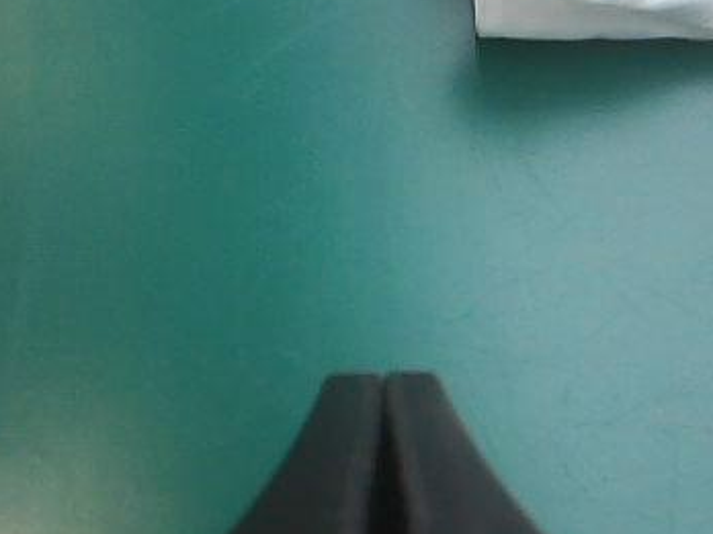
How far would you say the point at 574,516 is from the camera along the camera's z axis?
14.56 inches

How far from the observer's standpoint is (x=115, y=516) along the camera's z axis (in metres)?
0.385

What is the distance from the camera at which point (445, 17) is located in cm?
41.7

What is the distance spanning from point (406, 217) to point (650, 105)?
0.108m

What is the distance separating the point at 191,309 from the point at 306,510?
0.318m

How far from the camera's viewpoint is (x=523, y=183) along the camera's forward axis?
15.69 inches

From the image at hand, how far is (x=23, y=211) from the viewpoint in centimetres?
41.5

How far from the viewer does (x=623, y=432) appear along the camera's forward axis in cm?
37.4

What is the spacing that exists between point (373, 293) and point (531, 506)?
9.7cm

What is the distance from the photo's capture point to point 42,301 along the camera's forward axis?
406mm

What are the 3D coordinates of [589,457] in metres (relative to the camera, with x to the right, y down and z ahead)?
(0.084, 0.069, 0.374)

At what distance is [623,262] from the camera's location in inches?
15.26

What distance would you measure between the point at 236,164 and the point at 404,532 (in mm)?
332

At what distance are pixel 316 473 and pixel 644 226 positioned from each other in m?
0.320

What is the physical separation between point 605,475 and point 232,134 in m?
0.196

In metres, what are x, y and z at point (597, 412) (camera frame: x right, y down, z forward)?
(0.088, 0.053, 0.377)

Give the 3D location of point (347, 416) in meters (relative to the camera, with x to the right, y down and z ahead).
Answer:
(-0.001, 0.015, 0.105)

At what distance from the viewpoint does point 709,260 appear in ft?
1.262
